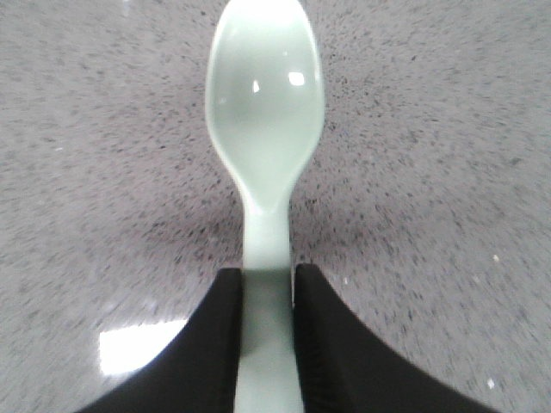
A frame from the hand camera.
(1) Checking: how far is point <281, 300> from my camera right now in cm? Roughly is fine.
Solution: ~11 cm
(2) From where this photo was taken, how far away is point <35, 318> in cm? Roughly is fine.
Solution: ~25 cm
(3) Point <314, 348> and point <308, 224>: which one is nearer to the camera?
Solution: point <314, 348>
